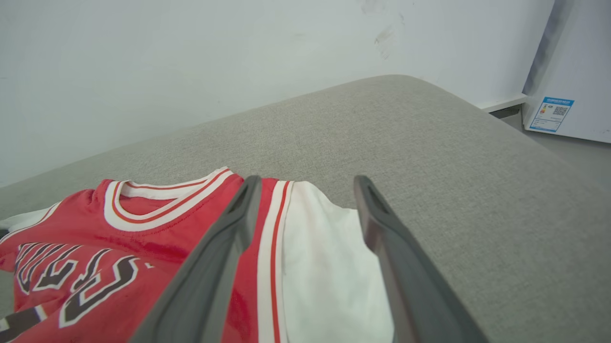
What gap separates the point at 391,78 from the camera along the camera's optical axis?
44.7cm

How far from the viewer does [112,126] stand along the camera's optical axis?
0.574 m

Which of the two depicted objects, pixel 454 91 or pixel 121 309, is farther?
pixel 454 91

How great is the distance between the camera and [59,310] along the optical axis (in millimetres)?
113

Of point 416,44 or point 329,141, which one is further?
point 416,44

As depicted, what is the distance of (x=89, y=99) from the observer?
52.7 centimetres

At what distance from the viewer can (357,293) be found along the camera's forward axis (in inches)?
6.47

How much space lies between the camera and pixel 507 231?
0.571ft

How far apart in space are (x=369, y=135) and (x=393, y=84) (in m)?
0.177

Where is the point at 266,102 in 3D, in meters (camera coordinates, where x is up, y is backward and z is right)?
(0.178, -0.618, -0.098)

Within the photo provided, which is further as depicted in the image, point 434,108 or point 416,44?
point 416,44

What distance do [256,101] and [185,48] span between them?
19.3 cm

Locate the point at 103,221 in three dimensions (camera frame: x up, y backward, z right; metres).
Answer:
(-0.053, -0.228, -0.203)

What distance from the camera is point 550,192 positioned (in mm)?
193

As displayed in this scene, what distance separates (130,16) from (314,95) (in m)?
0.411

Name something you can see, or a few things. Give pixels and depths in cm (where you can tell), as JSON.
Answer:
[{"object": "plain white wall", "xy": [191, 57], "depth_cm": 52.1}, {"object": "white cabinet", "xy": [573, 47]}, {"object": "blue QR sticker", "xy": [551, 113], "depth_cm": 65.0}]

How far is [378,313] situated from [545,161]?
22.8 cm

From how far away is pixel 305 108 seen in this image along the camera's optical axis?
385 mm
